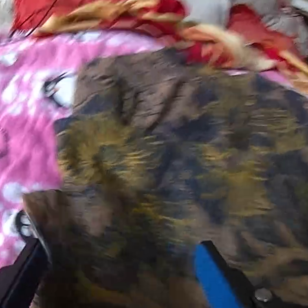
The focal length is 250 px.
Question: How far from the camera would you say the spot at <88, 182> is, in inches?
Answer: The camera is 6.3 in from the spot at <88, 182>.

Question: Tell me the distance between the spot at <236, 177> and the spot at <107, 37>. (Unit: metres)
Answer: Estimated: 0.247 m.

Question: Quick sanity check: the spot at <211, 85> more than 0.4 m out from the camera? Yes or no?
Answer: No

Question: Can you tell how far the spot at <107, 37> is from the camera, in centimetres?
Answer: Depth: 31.5 cm.

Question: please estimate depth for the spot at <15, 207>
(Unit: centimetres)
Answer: About 15.0 cm.

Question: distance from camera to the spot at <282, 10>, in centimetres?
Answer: Estimated at 91.8 cm.

